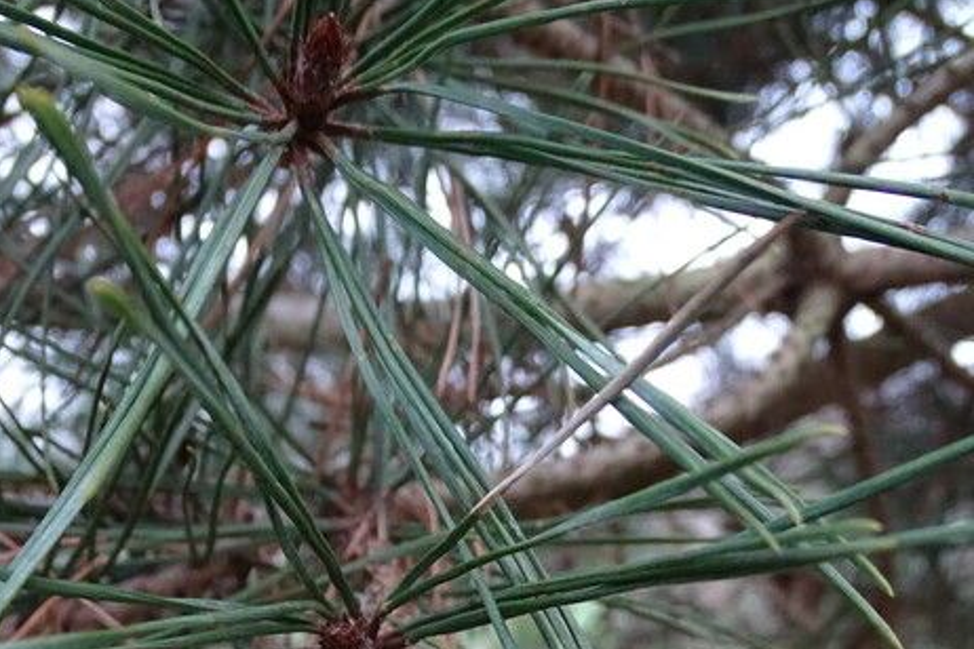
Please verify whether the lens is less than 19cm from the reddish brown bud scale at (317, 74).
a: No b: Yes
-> a
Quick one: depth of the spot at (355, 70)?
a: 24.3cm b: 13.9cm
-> a
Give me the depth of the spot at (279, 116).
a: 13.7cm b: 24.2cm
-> b
